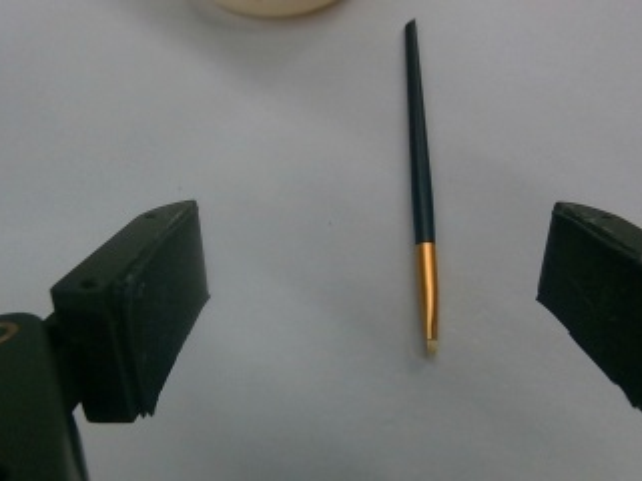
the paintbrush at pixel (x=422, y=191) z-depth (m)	0.173
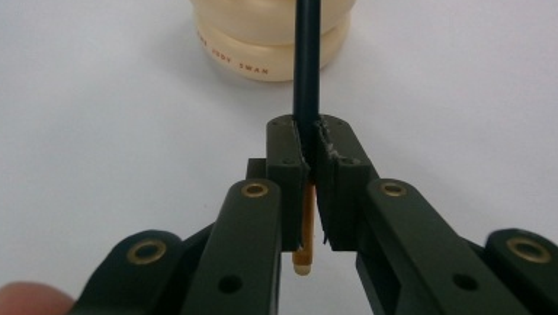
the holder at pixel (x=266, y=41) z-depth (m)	0.169
